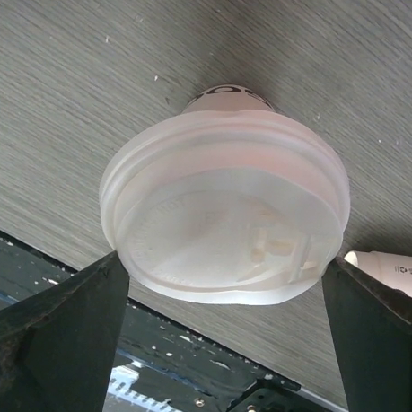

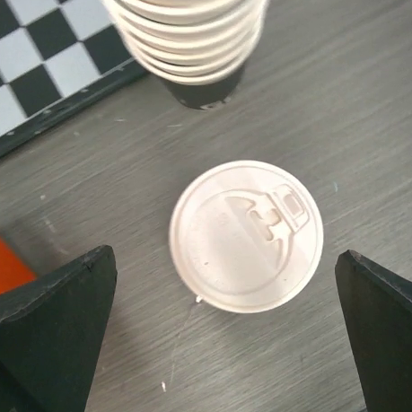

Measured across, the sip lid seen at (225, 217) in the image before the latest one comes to 8.1 cm.
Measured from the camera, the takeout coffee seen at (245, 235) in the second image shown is 21.6 cm away.
